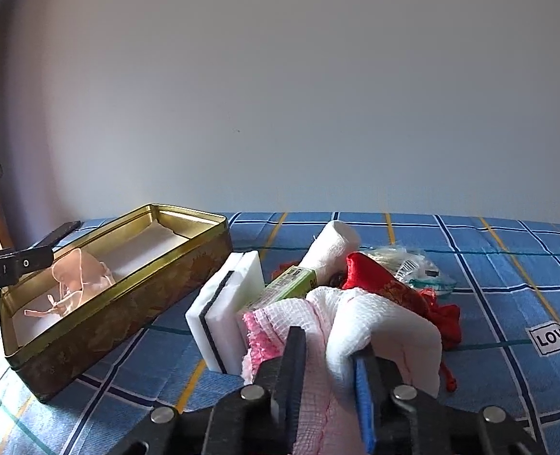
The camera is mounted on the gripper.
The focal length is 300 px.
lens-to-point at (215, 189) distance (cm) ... 48.7
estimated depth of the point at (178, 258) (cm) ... 27.8
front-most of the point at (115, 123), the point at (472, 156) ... point at (472, 156)
